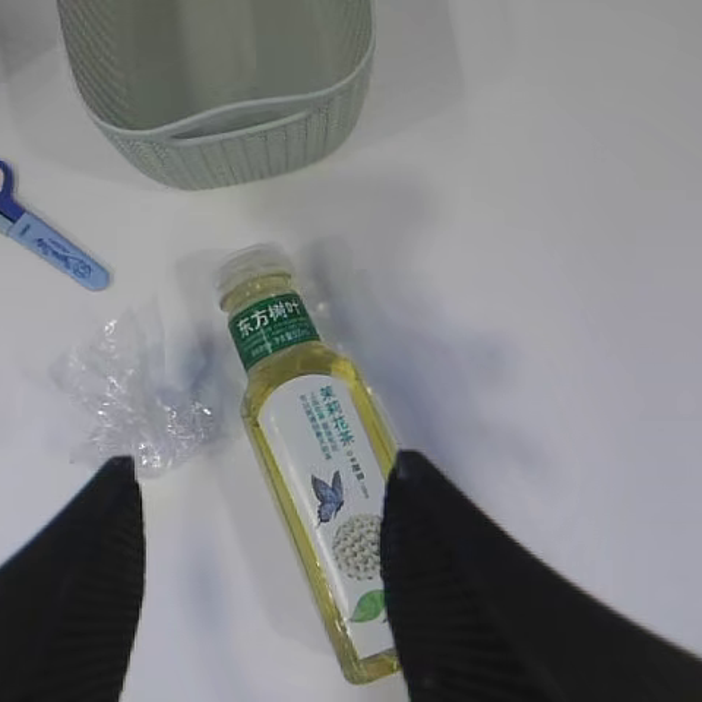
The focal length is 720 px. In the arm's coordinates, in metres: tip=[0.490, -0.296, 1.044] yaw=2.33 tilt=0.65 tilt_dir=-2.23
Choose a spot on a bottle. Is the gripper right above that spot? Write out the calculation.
Bottle: at (313, 455)
Where the gripper would land: (303, 479)
Offset right in the image ≈ 0.004 m
Offset up in the image ≈ 0.010 m
Image right, in the arm's axes = (cos(yaw), sin(yaw)) = (cos(2.33), sin(2.33)) = (-0.688, 0.725)
Image up, in the arm's axes = (-sin(yaw), cos(yaw)) = (-0.725, -0.688)
Move = offset right × image right + offset up × image up = 0.004 × (-0.688, 0.725) + 0.010 × (-0.725, -0.688) = (-0.010, -0.004) m
Target = tip + move = (0.490, -0.296) + (-0.010, -0.004) = (0.480, -0.300) m
Length of the move = √((-0.010)² + (-0.004)²) = 0.011 m
Lined up (within 0.02 m)? 0.011 < 0.02, so yes
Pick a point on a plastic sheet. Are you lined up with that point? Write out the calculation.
Plastic sheet: at (123, 397)
Where the gripper would land: (303, 479)
Offset right in the image ≈ -0.101 m
Offset up in the image ≈ 0.046 m
Image right, in the arm's axes = (cos(yaw), sin(yaw)) = (cos(2.33), sin(2.33)) = (-0.688, 0.725)
Image up, in the arm's axes = (-sin(yaw), cos(yaw)) = (-0.725, -0.688)
Move = offset right × image right + offset up × image up = -0.101 × (-0.688, 0.725) + 0.046 × (-0.725, -0.688) = (0.036, -0.105) m
Target = tip + move = (0.490, -0.296) + (0.036, -0.105) = (0.526, -0.401) m
Length of the move = √(0.036² + (-0.105)²) = 0.111 m
Lined up (within 0.02 m)? 0.111 ≥ 0.02, so no
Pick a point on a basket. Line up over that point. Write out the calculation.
Basket: at (220, 88)
Where the gripper would land: (303, 479)
Offset right in the image ≈ -0.049 m
Offset up in the image ≈ 0.236 m
Image right, in the arm's axes = (cos(yaw), sin(yaw)) = (cos(2.33), sin(2.33)) = (-0.688, 0.725)
Image up, in the arm's axes = (-sin(yaw), cos(yaw)) = (-0.725, -0.688)
Move = offset right × image right + offset up × image up = -0.049 × (-0.688, 0.725) + 0.236 × (-0.725, -0.688) = (-0.137, -0.198) m
Target = tip + move = (0.490, -0.296) + (-0.137, -0.198) = (0.353, -0.494) m
Length of the move = √((-0.137)² + (-0.198)²) = 0.241 m
Already lined up (within 0.02 m)? 0.241 ≥ 0.02, so no
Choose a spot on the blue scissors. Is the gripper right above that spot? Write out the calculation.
Blue scissors: at (21, 225)
Where the gripper would land: (303, 479)
Offset right in the image ≈ -0.167 m
Offset up in the image ≈ 0.150 m
Image right, in the arm's axes = (cos(yaw), sin(yaw)) = (cos(2.33), sin(2.33)) = (-0.688, 0.725)
Image up, in the arm's axes = (-sin(yaw), cos(yaw)) = (-0.725, -0.688)
Move = offset right × image right + offset up × image up = -0.167 × (-0.688, 0.725) + 0.150 × (-0.725, -0.688) = (0.006, -0.224) m
Target = tip + move = (0.490, -0.296) + (0.006, -0.224) = (0.496, -0.520) m
Length of the move = √(0.006² + (-0.224)²) = 0.224 m
Lined up (within 0.02 m)? 0.224 ≥ 0.02, so no
